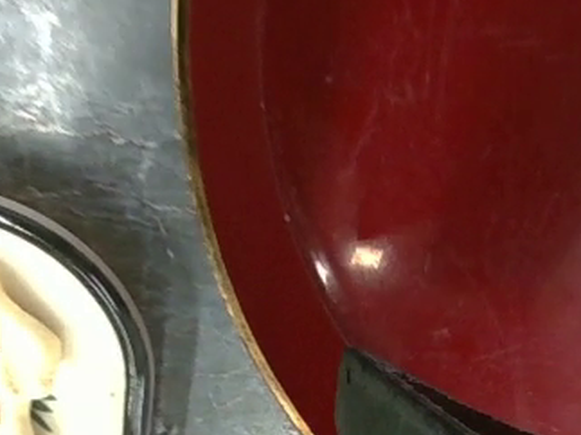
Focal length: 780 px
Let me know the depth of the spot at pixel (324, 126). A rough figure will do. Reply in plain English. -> Its depth is about 15 cm.
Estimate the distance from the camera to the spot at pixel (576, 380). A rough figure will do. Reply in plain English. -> I'd estimate 18 cm.
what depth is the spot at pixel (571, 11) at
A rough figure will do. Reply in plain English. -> Somewhere near 15 cm.
